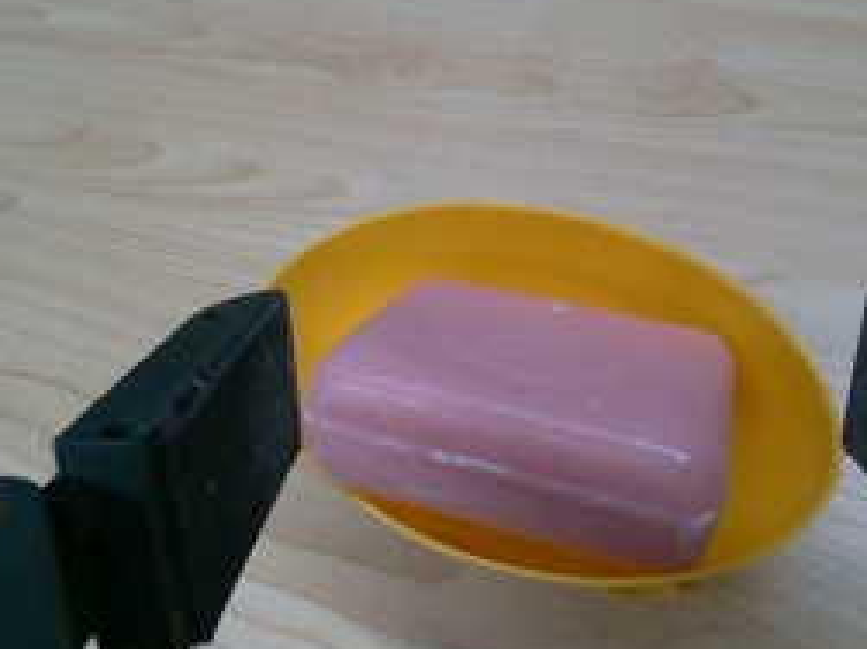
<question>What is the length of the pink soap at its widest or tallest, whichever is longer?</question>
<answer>3.0 inches.</answer>
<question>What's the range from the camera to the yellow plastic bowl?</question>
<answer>6.9 inches.</answer>
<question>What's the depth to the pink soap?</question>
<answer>5.1 inches.</answer>
